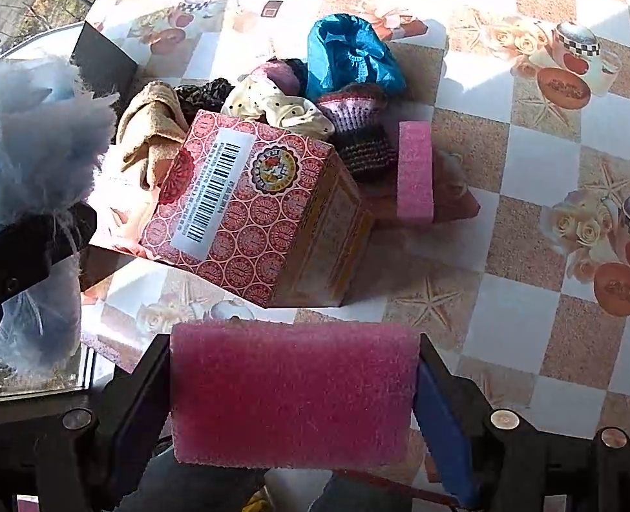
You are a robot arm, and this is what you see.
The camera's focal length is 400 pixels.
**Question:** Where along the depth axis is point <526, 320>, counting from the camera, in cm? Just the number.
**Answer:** 26.9

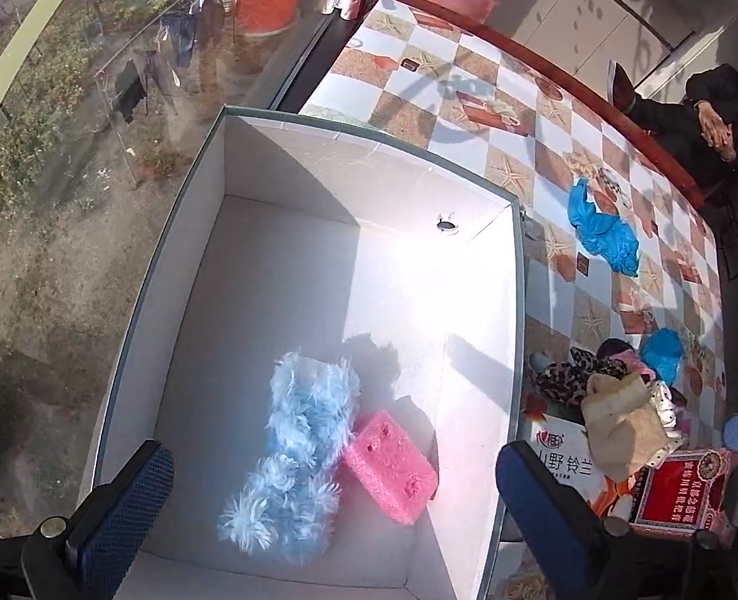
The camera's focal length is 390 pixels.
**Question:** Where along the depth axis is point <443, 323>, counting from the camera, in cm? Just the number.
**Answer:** 30.9

